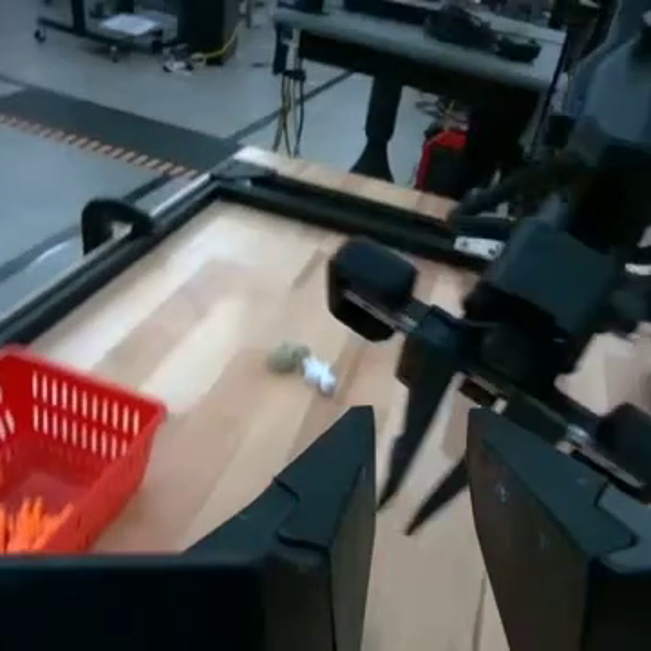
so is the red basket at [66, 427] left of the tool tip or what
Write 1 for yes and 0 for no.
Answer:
1
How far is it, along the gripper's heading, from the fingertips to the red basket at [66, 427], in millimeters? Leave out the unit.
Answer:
221
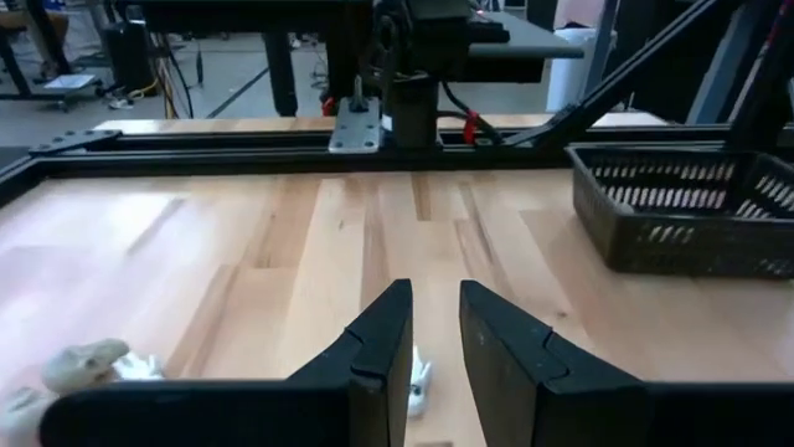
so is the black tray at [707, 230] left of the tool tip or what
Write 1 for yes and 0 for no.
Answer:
0
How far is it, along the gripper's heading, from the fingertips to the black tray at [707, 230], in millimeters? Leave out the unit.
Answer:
133
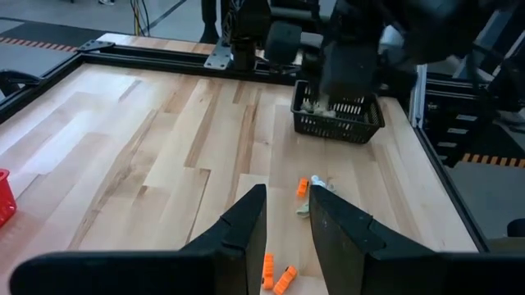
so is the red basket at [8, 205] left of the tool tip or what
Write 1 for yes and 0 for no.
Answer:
1
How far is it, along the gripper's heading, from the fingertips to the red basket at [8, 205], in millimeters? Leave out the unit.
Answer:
168
